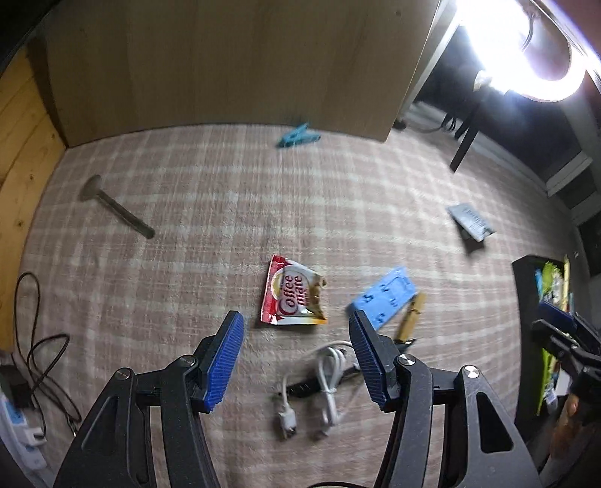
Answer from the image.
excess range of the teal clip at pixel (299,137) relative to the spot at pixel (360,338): 17.9 centimetres
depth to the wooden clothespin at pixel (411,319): 21.8 centimetres
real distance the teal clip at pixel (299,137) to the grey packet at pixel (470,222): 28.8 centimetres
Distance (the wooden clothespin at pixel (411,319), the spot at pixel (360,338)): 15.7 centimetres
